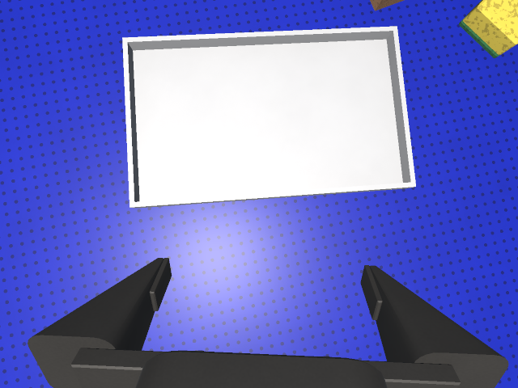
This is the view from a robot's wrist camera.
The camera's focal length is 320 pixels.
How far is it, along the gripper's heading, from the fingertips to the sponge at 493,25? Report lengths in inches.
11.4 inches
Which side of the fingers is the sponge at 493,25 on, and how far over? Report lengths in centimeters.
23.6 centimeters right
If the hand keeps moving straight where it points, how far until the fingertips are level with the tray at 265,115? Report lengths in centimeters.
23.7 centimeters
